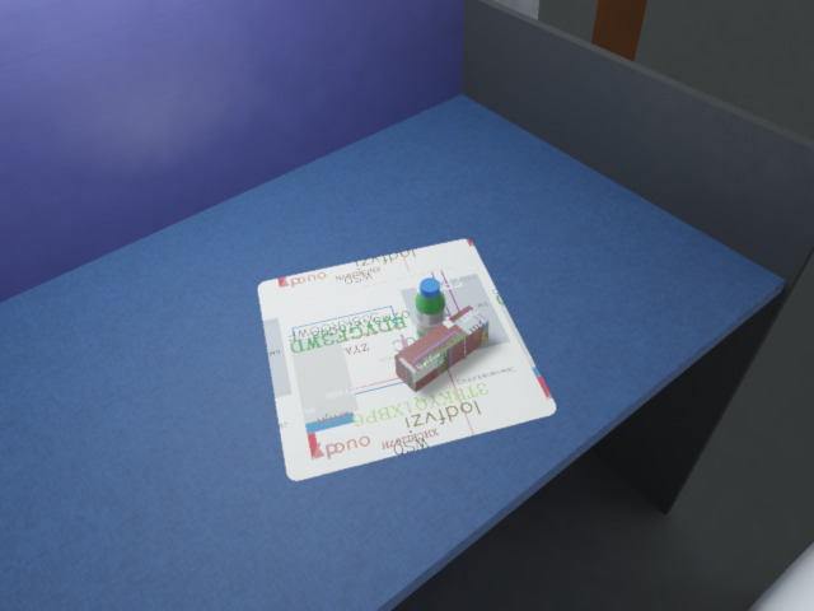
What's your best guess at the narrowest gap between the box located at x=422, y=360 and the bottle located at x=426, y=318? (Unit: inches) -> 0.4
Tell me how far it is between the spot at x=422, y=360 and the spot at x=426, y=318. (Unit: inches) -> 3.1
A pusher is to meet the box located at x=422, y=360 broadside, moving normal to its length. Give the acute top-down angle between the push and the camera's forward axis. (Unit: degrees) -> 40
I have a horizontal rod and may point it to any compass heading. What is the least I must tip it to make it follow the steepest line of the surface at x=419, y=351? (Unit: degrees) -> 0
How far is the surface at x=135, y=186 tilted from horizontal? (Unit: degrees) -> 90
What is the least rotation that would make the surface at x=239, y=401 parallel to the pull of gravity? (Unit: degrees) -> 90
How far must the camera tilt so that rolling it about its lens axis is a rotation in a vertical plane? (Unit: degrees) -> 47
